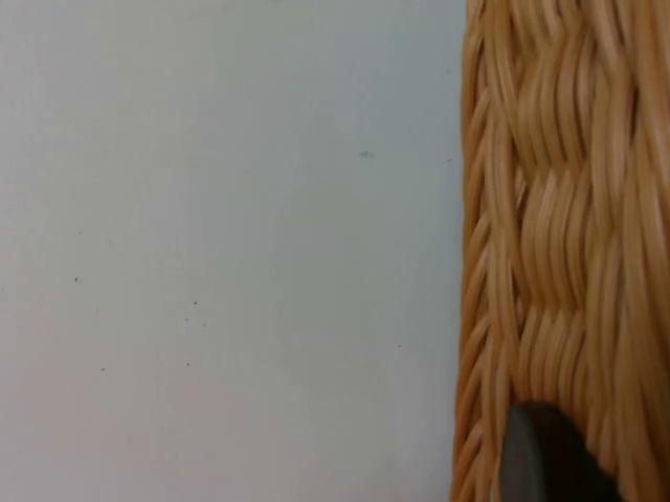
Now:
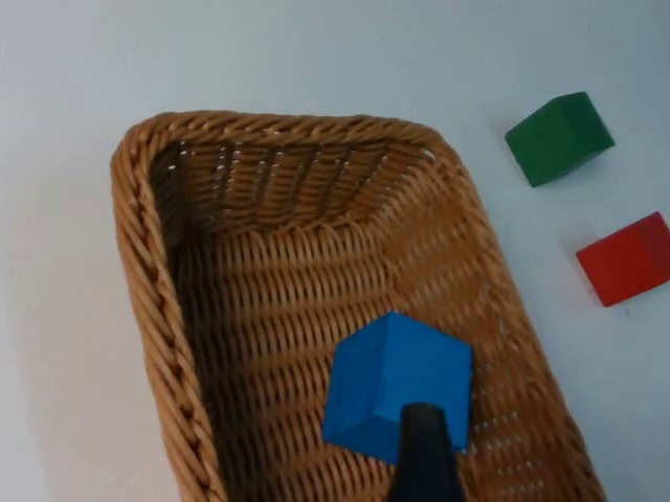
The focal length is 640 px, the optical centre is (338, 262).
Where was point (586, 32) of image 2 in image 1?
out of view
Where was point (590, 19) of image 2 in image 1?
out of view
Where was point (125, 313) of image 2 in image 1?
out of view
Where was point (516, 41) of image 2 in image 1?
out of view
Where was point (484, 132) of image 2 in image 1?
out of view
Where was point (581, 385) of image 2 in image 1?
out of view
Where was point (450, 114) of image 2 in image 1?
out of view
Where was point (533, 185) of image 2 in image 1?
out of view
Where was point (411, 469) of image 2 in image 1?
on the gripper
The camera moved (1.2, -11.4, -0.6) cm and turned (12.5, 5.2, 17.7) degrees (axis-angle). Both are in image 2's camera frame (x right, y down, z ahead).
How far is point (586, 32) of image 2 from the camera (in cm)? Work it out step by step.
Same point in image 1: out of view, so can't triangulate
Depth: about 70.7 cm
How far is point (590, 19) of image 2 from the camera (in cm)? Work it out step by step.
Same point in image 1: out of view, so can't triangulate
Depth: about 72.8 cm
